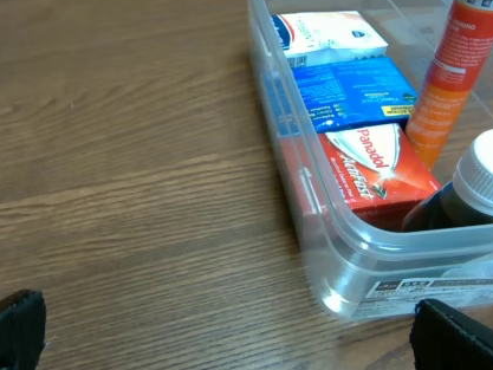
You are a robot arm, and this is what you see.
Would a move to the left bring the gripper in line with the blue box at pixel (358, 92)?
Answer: No.
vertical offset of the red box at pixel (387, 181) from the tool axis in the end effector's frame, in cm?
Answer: The gripper should go 3.5cm down.
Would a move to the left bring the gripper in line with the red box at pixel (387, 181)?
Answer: No.
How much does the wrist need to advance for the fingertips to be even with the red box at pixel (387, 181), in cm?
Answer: About 14.3cm, forward only.
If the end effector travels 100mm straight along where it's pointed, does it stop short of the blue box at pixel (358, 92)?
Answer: Yes.
